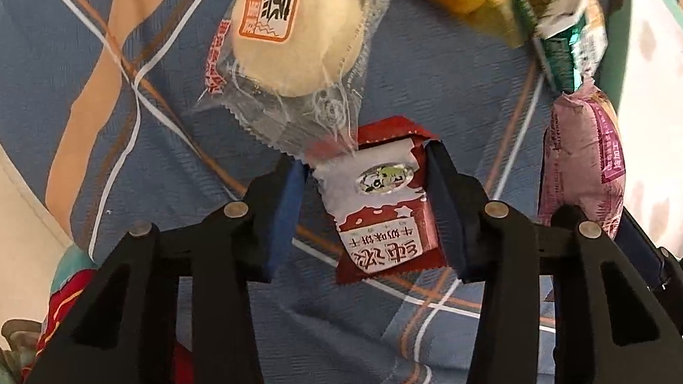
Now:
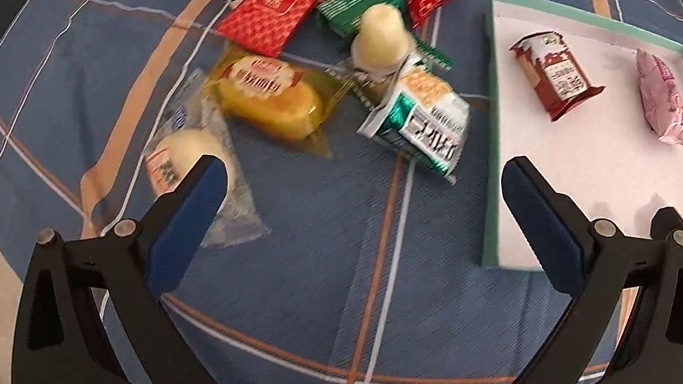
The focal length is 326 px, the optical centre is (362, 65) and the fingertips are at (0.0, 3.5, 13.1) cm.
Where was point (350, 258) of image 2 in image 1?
[471, 160]
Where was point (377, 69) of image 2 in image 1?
out of view
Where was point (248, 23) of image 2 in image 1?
out of view
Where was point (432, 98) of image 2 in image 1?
[594, 24]
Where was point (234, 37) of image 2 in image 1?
out of view
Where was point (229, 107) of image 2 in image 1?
out of view
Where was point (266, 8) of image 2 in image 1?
out of view
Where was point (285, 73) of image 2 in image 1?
out of view
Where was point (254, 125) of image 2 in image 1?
out of view
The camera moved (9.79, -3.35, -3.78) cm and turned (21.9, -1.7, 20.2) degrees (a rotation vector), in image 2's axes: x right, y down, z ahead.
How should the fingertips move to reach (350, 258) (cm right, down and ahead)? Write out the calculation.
Match in image 1: (471, 160)
Lens distortion: large, but it has little effect on this depth
Corrected for the turn = (471, 160) rotated by (-21.9, 1.7, -20.2) degrees = (560, 260)
Parallax in x = 560 − 350 = 210 px
Pixels from centre = 560 − 362 = 198 px
Depth = (focal length × move right − pixels from centre × move ahead) / parallax = (326 × 9.79 − 198 × (-3.78)) / 210 = (3191.54 − (-748.44)) / 210 = 3939.98 / 210 = 18.8 cm
Right of the camera ≈ -0.8 cm
Down from the camera ≈ 12.7 cm
Offset = (right, down, depth) − fingertips = (-0.8, 12.7, 18.8) − (0.0, 3.5, 13.1) = (-0.8, 9.2, 5.7) cm
Is that point where the fingertips would close? no
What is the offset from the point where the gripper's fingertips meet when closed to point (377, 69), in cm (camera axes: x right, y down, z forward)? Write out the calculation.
Match in image 1: out of view, so can't triangulate
Estimated depth ≈ 23.9 cm
Right of the camera = (x − centre x) × depth / focal length = (377 − 362) × 23.9 / 326 = 1.1 cm
Down from the camera = (y − centre y) × depth / focal length = (69 − 65) × 23.9 / 326 = 0.3 cm
Offset = (right, down, depth) − fingertips = (1.1, 0.3, 23.9) − (0.0, 3.5, 13.1) = (1.1, -3.2, 10.8) cm
Is that point where the fingertips would close? no
